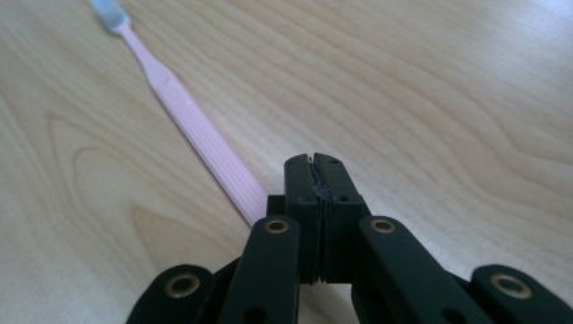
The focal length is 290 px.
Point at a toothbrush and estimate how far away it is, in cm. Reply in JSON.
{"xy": [245, 192], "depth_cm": 12.0}
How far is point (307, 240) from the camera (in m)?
0.076
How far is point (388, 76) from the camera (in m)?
0.141
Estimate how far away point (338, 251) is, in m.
0.075
